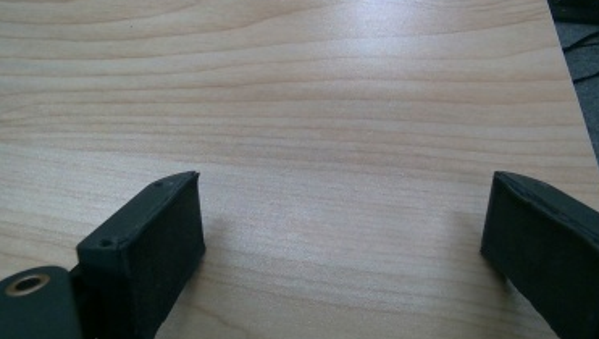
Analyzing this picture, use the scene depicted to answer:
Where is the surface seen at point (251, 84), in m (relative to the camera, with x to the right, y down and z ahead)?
(-0.018, -0.032, 0.135)

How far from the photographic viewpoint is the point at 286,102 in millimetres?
131

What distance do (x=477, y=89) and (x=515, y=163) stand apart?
1.26 inches

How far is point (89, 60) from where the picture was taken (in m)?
0.143

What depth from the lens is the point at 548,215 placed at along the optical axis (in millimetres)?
67

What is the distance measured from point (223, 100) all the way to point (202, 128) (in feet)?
0.044

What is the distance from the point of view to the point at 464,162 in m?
0.119

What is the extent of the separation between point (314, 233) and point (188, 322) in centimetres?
4.3

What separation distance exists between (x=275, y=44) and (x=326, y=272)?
3.61 inches

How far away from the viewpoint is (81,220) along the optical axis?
115 mm

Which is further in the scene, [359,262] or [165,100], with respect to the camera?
[165,100]

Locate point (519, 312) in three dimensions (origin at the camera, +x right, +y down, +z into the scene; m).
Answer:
(0.063, 0.041, 0.098)

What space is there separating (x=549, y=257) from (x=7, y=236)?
5.88 inches

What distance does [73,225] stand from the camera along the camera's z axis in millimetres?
114

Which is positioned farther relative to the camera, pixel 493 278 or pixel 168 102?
pixel 168 102

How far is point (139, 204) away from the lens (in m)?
0.076

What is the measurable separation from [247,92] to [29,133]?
79 mm

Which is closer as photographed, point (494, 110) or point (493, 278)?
point (493, 278)

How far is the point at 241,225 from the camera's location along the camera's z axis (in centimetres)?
11.3

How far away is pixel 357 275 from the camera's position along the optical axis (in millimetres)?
105

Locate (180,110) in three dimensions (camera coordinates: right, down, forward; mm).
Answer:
(-44, -22, 131)
